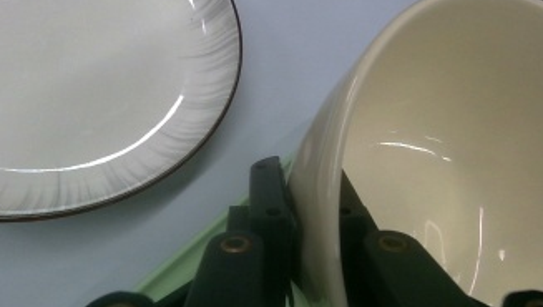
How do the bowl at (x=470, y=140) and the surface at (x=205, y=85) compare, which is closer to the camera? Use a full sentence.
Checking the bowl at (x=470, y=140) against the surface at (x=205, y=85), the one with less depth is the bowl at (x=470, y=140).
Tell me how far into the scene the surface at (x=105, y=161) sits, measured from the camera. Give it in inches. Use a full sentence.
Seen from the camera, the surface at (x=105, y=161) lies at a depth of 6.3 inches.
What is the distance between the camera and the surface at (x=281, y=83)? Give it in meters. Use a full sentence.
In this image, the depth of the surface at (x=281, y=83) is roughly 0.222 meters.
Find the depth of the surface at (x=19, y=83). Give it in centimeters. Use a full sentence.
The camera sees the surface at (x=19, y=83) at a depth of 16.0 centimeters.
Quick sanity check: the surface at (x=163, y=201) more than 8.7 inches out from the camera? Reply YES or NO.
NO
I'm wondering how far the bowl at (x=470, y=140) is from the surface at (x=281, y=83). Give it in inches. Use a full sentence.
Measured point to point, the surface at (x=281, y=83) and the bowl at (x=470, y=140) are 4.7 inches apart.
